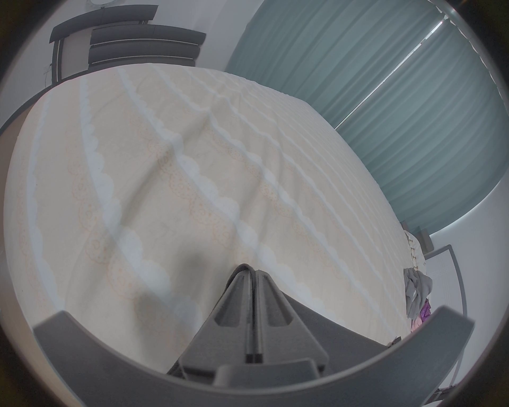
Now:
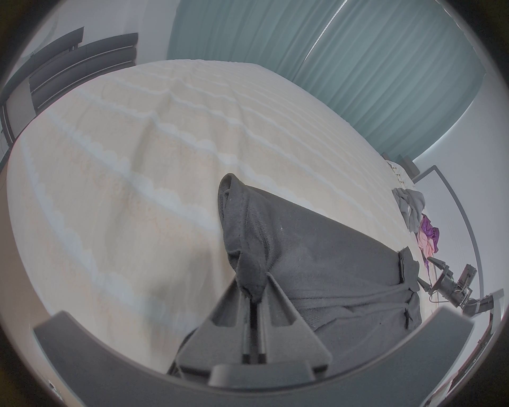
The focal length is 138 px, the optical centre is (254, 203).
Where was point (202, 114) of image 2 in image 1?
[237, 156]
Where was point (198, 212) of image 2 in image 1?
[192, 309]
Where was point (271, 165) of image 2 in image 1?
[296, 250]
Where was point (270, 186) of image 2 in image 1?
[287, 281]
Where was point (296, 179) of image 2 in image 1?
[319, 271]
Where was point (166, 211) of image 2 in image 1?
[153, 299]
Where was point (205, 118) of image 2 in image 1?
[239, 163]
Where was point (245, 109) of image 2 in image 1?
[287, 159]
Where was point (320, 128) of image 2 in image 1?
[355, 194]
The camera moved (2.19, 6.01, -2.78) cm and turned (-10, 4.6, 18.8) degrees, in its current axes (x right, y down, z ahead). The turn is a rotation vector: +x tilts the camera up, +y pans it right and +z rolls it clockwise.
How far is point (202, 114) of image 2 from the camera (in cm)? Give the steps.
Match in image 1: (237, 156)
Lens distortion: too large to triangulate
Depth by eye ≈ 17.4 cm
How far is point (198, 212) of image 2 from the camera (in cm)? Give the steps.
Match in image 1: (192, 309)
Lens distortion: too large to triangulate
Depth by eye ≈ 10.9 cm
